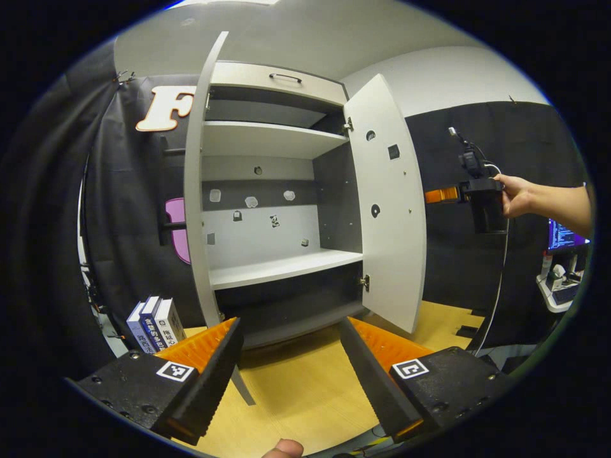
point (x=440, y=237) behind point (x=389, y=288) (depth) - 49cm.
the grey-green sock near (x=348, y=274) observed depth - Not in the image.
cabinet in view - Y.
